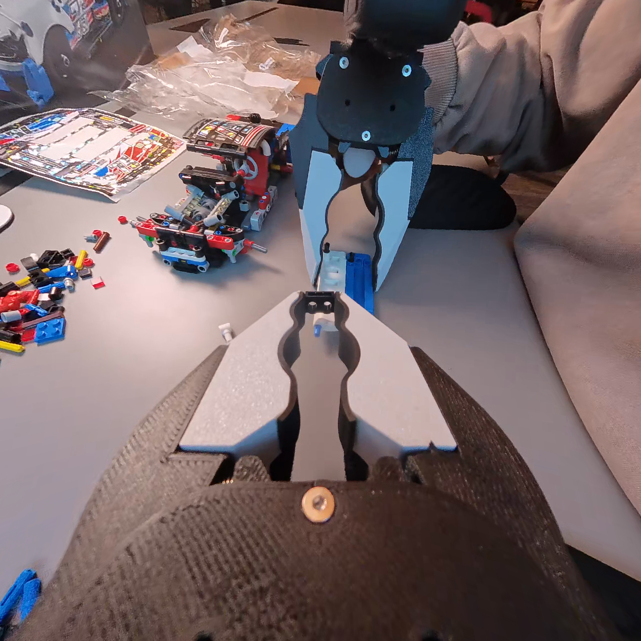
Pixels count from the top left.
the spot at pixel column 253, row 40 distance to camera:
503 mm
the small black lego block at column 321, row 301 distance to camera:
146 mm
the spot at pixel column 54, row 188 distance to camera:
304 mm
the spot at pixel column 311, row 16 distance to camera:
1044 mm
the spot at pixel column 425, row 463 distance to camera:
61 mm
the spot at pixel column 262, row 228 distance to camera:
290 mm
